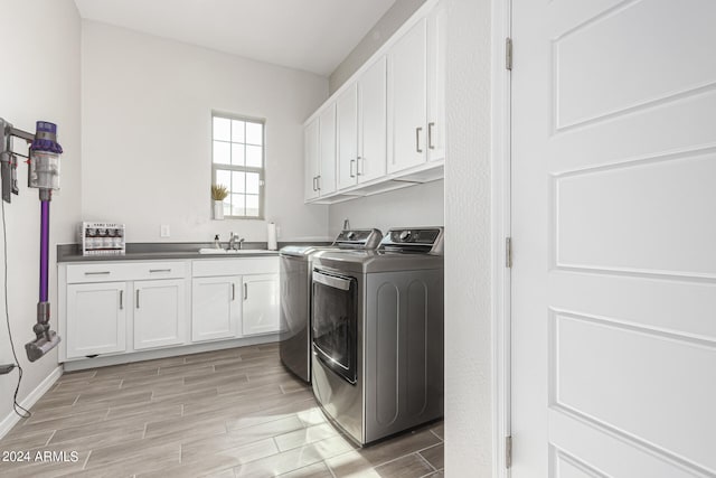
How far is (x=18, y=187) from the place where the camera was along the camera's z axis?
6.39 feet

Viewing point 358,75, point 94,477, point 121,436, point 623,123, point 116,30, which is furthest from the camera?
point 116,30

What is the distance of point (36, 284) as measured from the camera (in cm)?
224

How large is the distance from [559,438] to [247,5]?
11.8 ft

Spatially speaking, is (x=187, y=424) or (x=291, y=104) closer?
(x=187, y=424)

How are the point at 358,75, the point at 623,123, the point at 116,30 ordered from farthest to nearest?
the point at 116,30, the point at 358,75, the point at 623,123

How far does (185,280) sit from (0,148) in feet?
5.30

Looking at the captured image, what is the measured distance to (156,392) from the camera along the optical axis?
236 cm

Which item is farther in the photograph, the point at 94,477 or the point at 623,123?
the point at 94,477

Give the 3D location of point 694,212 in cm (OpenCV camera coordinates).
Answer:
(75, -6, 76)

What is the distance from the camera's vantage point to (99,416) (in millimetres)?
2027

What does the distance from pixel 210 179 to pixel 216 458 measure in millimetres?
2811

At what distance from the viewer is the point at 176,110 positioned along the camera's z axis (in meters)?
3.49

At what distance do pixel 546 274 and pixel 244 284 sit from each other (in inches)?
111

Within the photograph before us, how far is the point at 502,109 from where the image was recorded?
1164 millimetres

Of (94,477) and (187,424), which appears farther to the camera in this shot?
(187,424)

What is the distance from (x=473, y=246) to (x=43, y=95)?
295 cm

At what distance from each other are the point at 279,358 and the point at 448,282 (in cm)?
216

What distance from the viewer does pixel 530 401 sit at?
1093 mm

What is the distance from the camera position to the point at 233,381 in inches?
100

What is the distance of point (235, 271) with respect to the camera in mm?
3262

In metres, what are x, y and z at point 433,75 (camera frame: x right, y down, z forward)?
(0.43, -0.94, 1.95)

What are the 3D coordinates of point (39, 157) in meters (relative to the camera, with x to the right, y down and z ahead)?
(-1.58, -0.41, 1.69)
